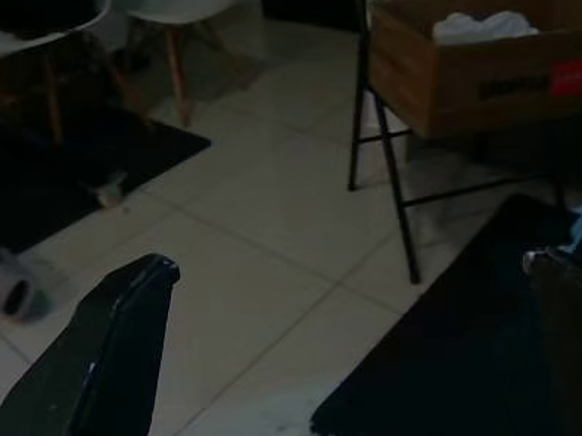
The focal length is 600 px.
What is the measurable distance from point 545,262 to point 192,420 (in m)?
1.09

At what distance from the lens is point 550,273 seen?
0.306 ft

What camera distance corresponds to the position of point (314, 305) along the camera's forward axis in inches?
50.87

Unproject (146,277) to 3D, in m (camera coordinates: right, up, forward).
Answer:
(-0.022, -0.009, 0.094)

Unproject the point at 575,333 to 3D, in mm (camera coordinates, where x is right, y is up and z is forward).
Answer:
(43, -17, 91)

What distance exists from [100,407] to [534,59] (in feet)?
3.60

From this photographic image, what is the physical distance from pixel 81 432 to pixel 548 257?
0.230 ft

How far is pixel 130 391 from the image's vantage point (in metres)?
0.08

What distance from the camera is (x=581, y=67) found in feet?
3.49

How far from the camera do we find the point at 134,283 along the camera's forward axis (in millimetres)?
90

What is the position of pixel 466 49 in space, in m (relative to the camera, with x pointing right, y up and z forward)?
(0.292, 0.281, 0.990)

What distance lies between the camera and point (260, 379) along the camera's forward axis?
1159mm

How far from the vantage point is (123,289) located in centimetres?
8.8

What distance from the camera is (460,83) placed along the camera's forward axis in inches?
40.26

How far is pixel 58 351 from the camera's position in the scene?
0.260 ft

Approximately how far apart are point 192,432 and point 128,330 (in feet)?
3.53
